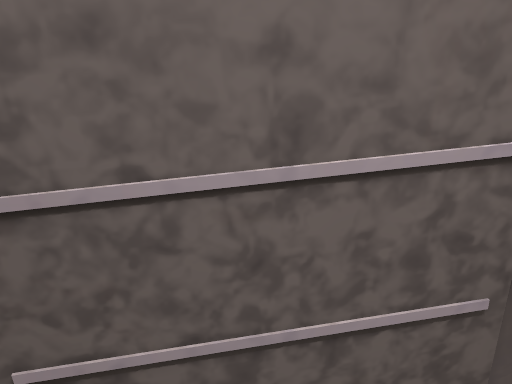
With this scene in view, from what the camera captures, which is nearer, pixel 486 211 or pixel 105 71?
pixel 105 71

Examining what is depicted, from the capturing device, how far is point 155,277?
0.519 m

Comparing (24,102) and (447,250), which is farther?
(447,250)

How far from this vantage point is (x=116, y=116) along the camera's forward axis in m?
0.439

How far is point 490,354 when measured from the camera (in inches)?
26.40

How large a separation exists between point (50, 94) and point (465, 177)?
1.469 feet

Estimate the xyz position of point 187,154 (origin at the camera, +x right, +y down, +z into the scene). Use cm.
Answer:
(-6.8, -3.8, 46.7)

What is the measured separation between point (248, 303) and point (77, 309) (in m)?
0.193

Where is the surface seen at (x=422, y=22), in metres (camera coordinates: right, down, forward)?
(0.162, -0.165, 0.454)

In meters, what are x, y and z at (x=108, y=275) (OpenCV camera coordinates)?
(-0.160, 0.091, 0.507)

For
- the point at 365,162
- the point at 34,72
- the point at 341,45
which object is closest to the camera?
the point at 34,72

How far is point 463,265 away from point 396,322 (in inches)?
4.41

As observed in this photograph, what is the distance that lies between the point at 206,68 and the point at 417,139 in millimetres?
239

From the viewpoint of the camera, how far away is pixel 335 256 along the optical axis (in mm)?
551

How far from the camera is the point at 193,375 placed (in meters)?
0.587

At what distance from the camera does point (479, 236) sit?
0.577 m

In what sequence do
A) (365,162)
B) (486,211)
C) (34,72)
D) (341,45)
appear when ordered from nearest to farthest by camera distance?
(34,72)
(341,45)
(365,162)
(486,211)

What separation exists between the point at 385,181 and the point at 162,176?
24.4 centimetres

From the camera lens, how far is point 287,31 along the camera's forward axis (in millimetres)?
435

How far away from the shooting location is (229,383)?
1.981 feet

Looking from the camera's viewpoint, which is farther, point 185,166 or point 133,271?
point 133,271

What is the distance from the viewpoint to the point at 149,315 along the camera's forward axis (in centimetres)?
53.8

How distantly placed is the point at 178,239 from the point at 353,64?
0.840ft
